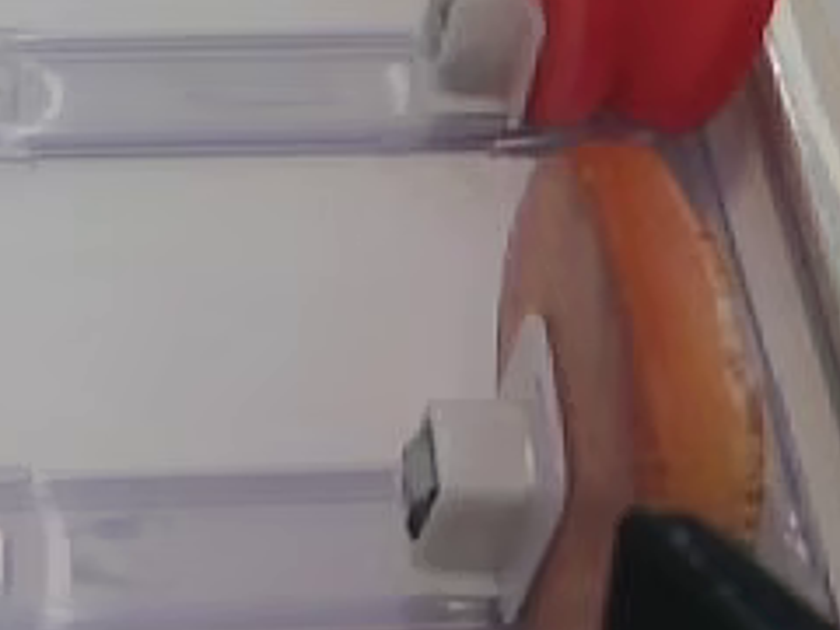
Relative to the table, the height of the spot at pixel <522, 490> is 4.4 cm.
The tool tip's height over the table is 19.4 cm.
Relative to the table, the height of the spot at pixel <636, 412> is 8.8 cm.
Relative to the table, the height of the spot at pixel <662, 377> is 9.3 cm.
